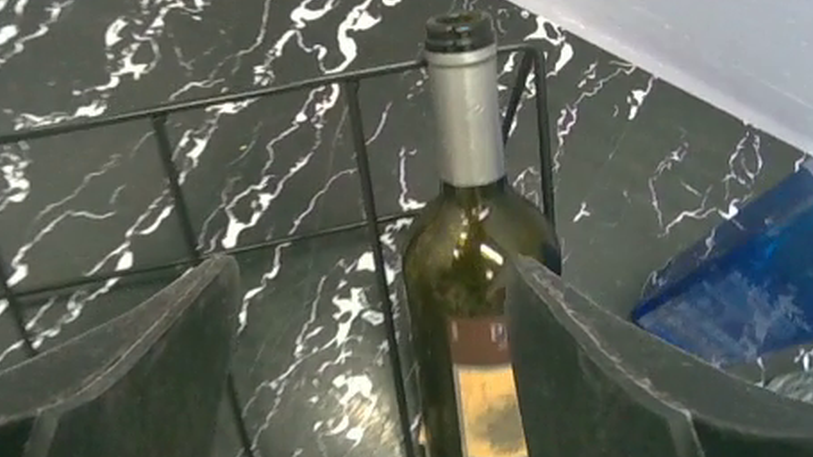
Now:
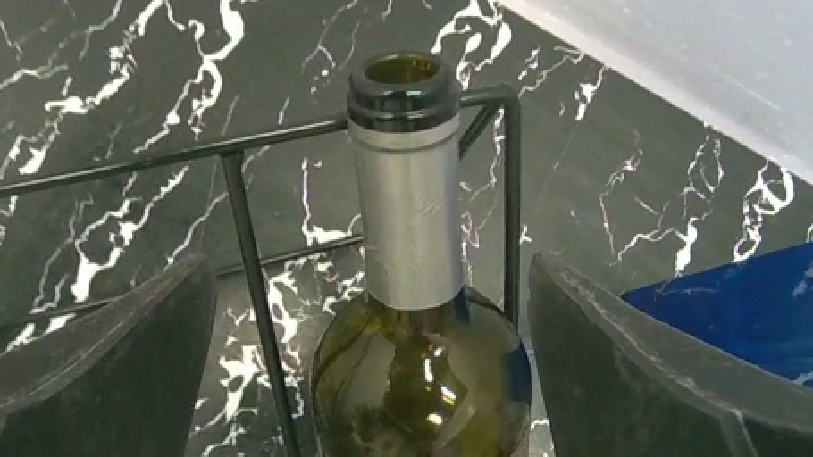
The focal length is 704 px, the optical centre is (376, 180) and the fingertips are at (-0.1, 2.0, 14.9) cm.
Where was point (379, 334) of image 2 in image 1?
[449, 208]
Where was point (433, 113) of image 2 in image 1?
[477, 40]
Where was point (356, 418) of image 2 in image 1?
[436, 278]
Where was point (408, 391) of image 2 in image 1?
[468, 249]
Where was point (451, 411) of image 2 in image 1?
[498, 269]
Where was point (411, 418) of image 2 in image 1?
[472, 276]
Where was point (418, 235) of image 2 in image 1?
[470, 128]
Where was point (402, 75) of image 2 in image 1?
[458, 20]
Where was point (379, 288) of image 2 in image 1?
[447, 171]
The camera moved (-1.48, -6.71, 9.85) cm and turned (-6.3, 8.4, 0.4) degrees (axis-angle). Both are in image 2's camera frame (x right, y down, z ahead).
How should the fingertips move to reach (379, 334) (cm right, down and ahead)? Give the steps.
In image 1: (449, 208)
Lens distortion: small
With the camera's turn undone = (449, 208) rotated by (6.3, -8.4, -0.4) degrees = (345, 130)
Disparity in y = 130 − 334 = -204 px
Pixels from centre = 130 − 180 = -50 px
Depth = (focal length × move down − pixels from centre × move ahead) / disparity = (704 × (-6.71) − (-50) × 9.85) / (-204) = (-4723.84 − (-492.5)) / (-204) = -4231.34 / (-204) = 20.7 cm
Right of the camera = (x − centre x) × depth / focal length = (379 − 376) × 20.7 / 704 = 0.1 cm
Down from the camera = (y − centre y) × depth / focal length = (334 − 180) × 20.7 / 704 = 4.5 cm
From the fingertips = (right, down, depth) − fingertips = (0.1, 4.5, 20.7) − (-0.1, 2.0, 14.9) = (0.2, 2.5, 5.8) cm
Is that point where the fingertips would close? no
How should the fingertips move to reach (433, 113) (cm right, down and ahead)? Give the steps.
In image 1: (477, 40)
Lens distortion: small
With the camera's turn undone = (477, 40) rotated by (6.3, -8.4, -0.4) degrees = (373, -41)
Disparity in y = -41 − 113 = -154 px
Pixels from centre = -41 − 180 = -221 px
Depth = (focal length × move down − pixels from centre × move ahead) / disparity = (704 × (-6.71) − (-221) × 9.85) / (-154) = (-4723.84 − (-2176.85)) / (-154) = -2546.99 / (-154) = 16.5 cm
Right of the camera = (x − centre x) × depth / focal length = (433 − 376) × 16.5 / 704 = 1.3 cm
Down from the camera = (y − centre y) × depth / focal length = (113 − 180) × 16.5 / 704 = -1.6 cm
From the fingertips = (right, down, depth) − fingertips = (1.3, -1.6, 16.5) − (-0.1, 2.0, 14.9) = (1.4, -3.6, 1.6) cm
Is that point where the fingertips would close? no
